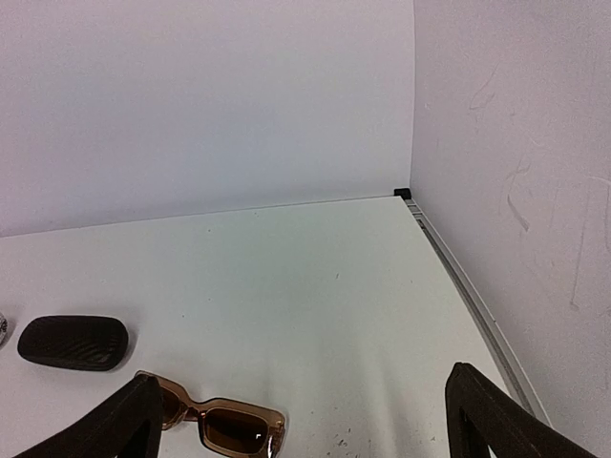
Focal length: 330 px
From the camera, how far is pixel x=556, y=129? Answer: Maybe 0.203 m.
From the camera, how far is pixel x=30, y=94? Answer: Maybe 0.448 m.
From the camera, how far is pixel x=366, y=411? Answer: Maybe 0.240 m.
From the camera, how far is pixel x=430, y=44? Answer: Maybe 0.404 m.
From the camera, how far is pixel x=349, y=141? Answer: Maybe 0.542 m.
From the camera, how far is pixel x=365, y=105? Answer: Maybe 0.511 m.
